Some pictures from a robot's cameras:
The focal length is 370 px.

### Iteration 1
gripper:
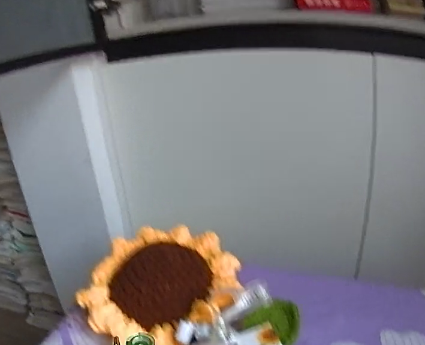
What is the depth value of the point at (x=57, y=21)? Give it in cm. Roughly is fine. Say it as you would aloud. Fifty-nine centimetres.
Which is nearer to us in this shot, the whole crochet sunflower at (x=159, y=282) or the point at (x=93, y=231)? The whole crochet sunflower at (x=159, y=282).
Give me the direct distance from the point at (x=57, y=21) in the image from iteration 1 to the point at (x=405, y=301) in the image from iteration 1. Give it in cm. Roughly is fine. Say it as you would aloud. Seventy-one centimetres.

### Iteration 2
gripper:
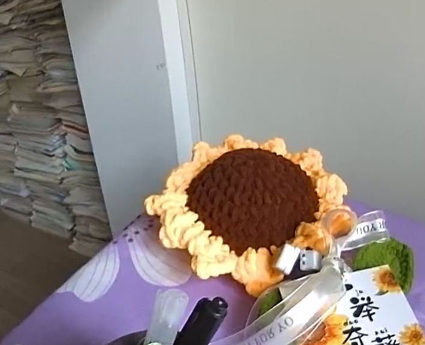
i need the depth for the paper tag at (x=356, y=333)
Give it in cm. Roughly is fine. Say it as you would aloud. Twenty-five centimetres.
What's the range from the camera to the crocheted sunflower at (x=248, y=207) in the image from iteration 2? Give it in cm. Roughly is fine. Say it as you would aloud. Thirty-three centimetres.
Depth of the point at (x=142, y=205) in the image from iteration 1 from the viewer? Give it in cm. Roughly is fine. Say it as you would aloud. Eighty-two centimetres.
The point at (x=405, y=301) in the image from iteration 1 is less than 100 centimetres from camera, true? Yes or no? Yes.
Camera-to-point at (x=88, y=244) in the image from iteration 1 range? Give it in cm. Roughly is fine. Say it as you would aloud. Eighty-two centimetres.
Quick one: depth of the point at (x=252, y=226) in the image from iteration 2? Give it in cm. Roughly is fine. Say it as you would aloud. Thirty-two centimetres.
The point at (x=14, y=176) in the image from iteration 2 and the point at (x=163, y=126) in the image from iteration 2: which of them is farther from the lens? The point at (x=14, y=176) in the image from iteration 2.
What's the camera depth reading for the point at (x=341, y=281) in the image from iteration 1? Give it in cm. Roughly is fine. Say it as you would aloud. Fifty centimetres.
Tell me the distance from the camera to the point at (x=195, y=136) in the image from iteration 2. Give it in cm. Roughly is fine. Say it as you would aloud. Seventy-seven centimetres.
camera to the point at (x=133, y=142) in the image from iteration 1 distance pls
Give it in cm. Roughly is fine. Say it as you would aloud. Seventy-six centimetres.
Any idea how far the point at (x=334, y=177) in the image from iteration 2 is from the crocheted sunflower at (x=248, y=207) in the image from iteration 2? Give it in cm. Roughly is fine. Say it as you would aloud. Twelve centimetres.
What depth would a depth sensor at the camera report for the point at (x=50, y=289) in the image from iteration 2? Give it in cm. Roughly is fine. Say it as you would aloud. One hundred one centimetres.
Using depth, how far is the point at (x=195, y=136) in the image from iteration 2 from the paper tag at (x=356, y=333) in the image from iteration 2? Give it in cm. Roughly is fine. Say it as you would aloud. Fifty-eight centimetres.
